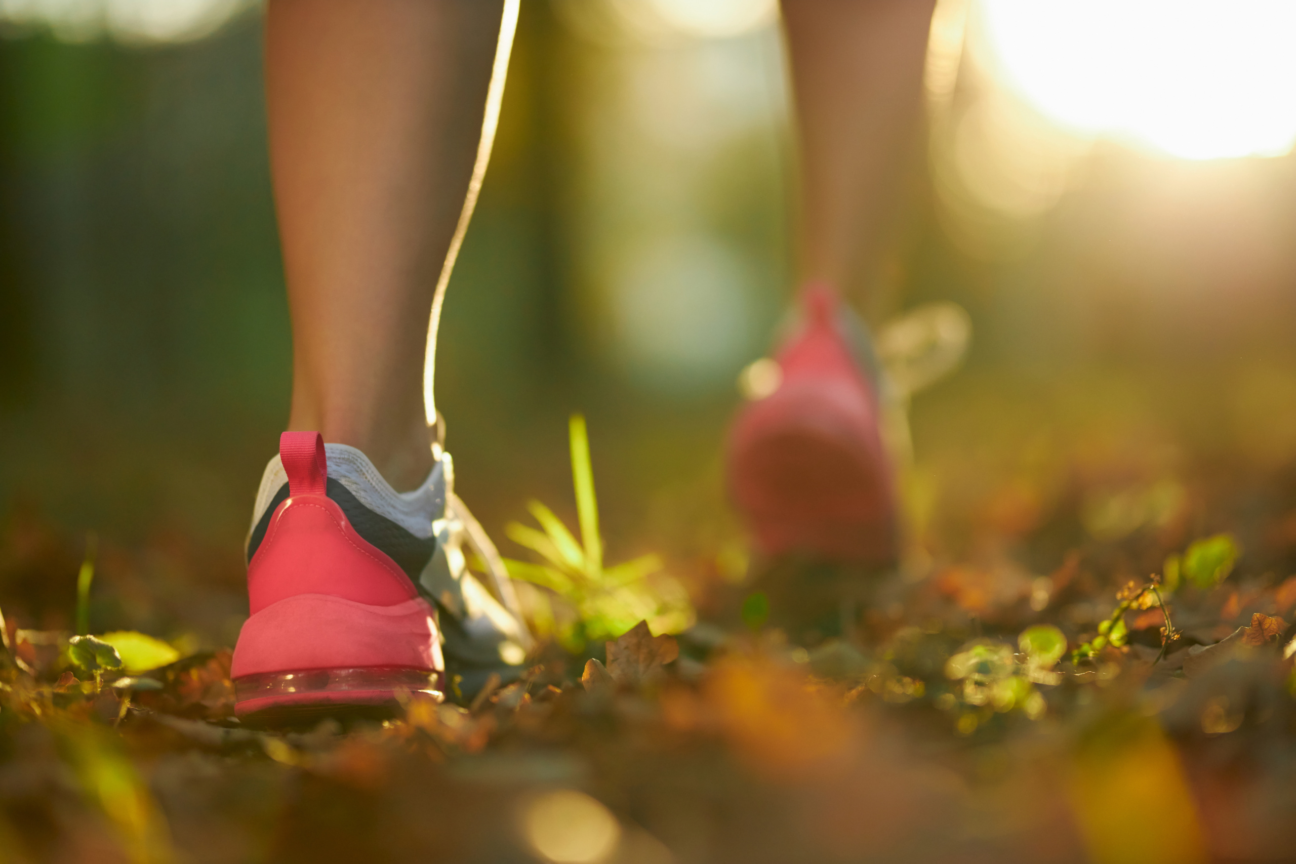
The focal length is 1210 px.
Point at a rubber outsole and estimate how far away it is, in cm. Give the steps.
Location: (332, 692)
Edge pixels: (236, 700), (443, 684)
Size in the image = √((443 − 236)² + (700 − 684)²) = 208 px
Real size ≈ 7.2 cm
Distance = focal length × real size / size in the image = 1210 × 7.2 / 208 = 41.9 cm
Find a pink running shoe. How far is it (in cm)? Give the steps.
Location: (327, 608)
Edge pixels: (285, 434), (353, 711)
Size in the image = √((353 − 285)² + (711 − 434)²) = 285 px
Real size ≈ 10.1 cm
Distance = focal length × real size / size in the image = 1210 × 10.1 / 285 = 42.9 cm
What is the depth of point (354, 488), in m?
0.433
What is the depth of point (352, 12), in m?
0.455
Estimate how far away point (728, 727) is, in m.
0.339
